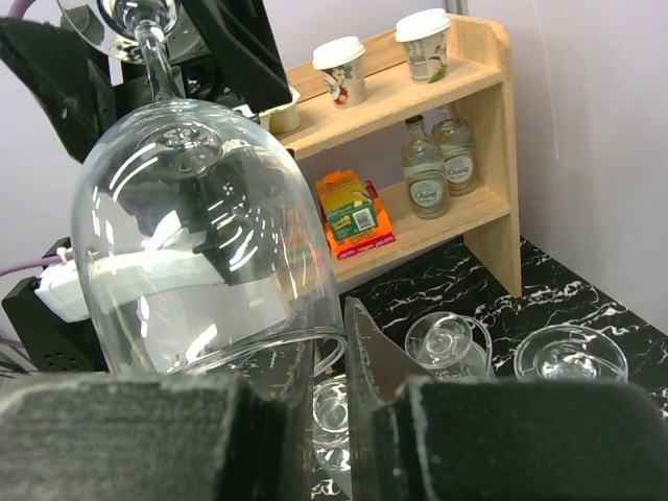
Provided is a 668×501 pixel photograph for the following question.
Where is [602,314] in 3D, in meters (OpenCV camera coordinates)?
(0.455, 0.103, 0.696)

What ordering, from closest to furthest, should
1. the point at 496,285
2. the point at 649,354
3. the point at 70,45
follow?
the point at 70,45 < the point at 649,354 < the point at 496,285

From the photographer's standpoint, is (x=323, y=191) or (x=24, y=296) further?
(x=323, y=191)

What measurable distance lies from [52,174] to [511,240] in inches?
30.97

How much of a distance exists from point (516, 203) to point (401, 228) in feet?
0.611

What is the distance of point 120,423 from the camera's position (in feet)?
0.105

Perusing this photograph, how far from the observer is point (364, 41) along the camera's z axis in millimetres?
646

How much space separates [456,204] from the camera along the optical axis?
694 millimetres

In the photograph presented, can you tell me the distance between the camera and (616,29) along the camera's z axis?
486 millimetres

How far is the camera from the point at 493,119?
1.941ft

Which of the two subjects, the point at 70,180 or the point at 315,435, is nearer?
the point at 315,435

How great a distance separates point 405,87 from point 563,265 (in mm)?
492

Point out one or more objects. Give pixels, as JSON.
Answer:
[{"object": "wine glass", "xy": [199, 240]}]

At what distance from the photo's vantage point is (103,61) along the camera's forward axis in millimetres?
210

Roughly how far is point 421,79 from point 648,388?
54.9 cm

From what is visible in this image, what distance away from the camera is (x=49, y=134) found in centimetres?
65.1

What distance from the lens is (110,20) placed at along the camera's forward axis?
0.208 m

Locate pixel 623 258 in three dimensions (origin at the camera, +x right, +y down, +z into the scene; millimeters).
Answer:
(455, 5, 644)
